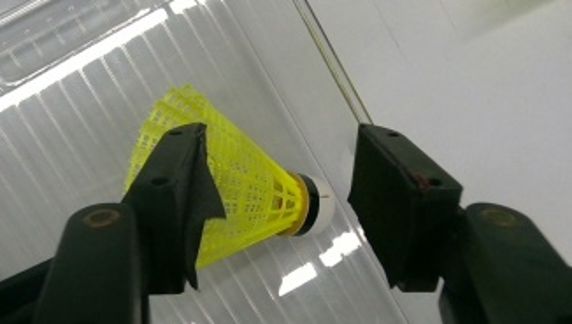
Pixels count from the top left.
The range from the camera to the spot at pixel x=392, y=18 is 18.8 centimetres.
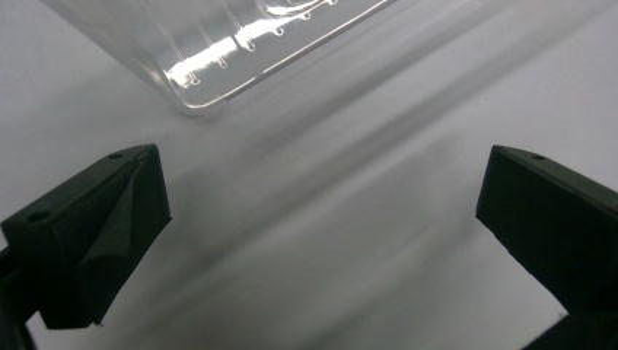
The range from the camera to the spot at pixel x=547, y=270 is 7.1 centimetres.
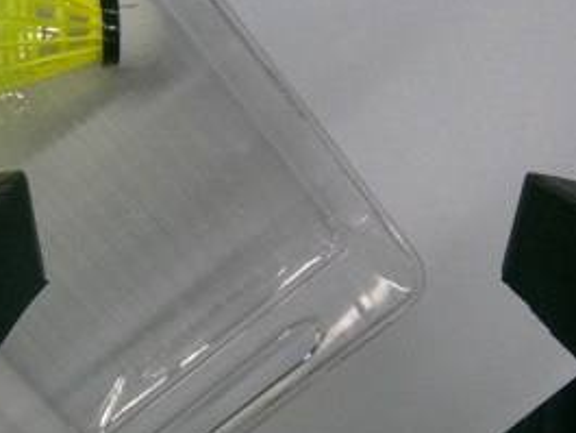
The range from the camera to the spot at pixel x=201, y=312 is 20.5 centimetres.
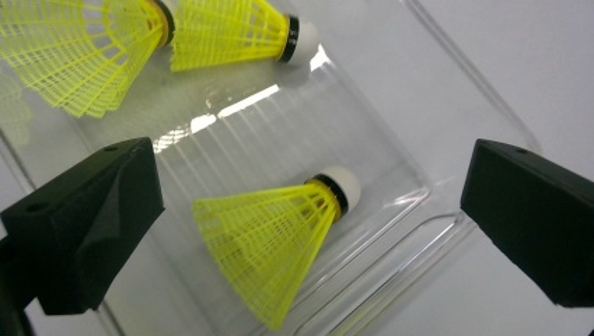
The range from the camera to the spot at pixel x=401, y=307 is 17.3 centimetres.
